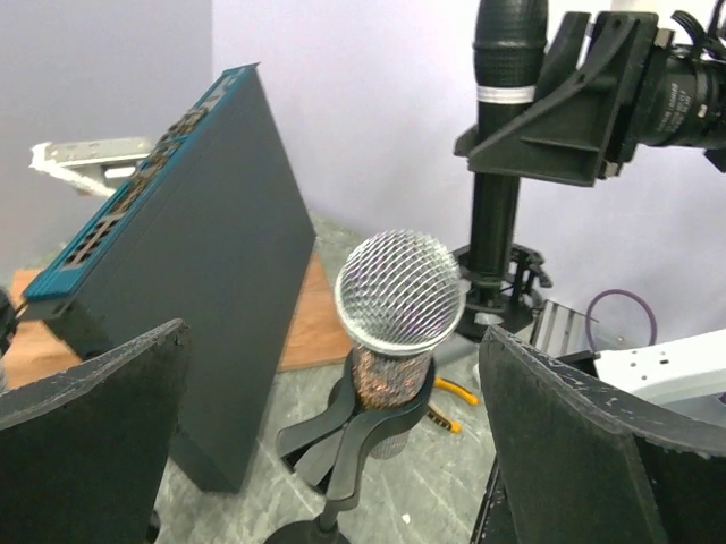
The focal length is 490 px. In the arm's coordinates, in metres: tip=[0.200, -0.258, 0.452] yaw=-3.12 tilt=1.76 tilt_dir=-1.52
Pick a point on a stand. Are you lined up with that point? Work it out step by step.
Stand: pixel (324, 447)
Going straight down, the gripper lands: below the image
Offset right in the image ≈ 0.010 m
Offset up in the image ≈ 0.033 m
Image right, in the arm's axes = (cos(yaw), sin(yaw)) = (cos(-3.12), sin(-3.12)) = (-1.000, -0.022)
Image up, in the arm's axes = (-sin(yaw), cos(yaw)) = (0.022, -1.000)
Move = offset right × image right + offset up × image up = 0.010 × (-1.000, -0.022) + 0.033 × (0.022, -1.000) = (-0.009, -0.033) m
New position = tip + move = (0.200, -0.258) + (-0.009, -0.033) = (0.191, -0.291) m
Distance to move = √((-0.009)² + (-0.033)²) = 0.034 m
Lined up (within 0.02 m)? 0.034 ≥ 0.02, so no
